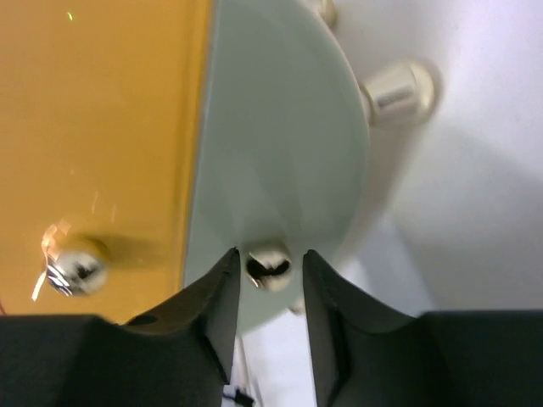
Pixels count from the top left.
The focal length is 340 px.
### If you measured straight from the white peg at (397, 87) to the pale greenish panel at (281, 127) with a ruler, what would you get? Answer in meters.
Somewhere around 0.055 m.

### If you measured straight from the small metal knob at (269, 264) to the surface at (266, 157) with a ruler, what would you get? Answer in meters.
Somewhere around 0.051 m.

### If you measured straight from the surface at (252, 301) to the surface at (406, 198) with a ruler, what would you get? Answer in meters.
Somewhere around 0.097 m.

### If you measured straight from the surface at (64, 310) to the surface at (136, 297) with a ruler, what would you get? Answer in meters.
Somewhere around 0.035 m.

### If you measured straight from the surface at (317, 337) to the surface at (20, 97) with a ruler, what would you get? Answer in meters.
Somewhere around 0.113 m.

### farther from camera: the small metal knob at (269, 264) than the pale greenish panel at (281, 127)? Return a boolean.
True

